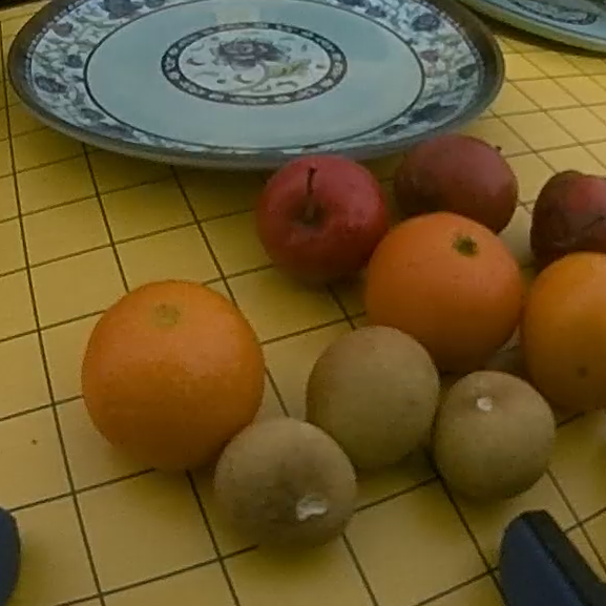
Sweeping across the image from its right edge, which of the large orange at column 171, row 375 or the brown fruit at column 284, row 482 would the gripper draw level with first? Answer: The brown fruit.
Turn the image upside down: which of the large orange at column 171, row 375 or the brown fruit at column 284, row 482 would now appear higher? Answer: The brown fruit.
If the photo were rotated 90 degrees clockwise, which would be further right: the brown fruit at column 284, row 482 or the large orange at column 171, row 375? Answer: The large orange.
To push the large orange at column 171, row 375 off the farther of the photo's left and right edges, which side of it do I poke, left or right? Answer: Left.
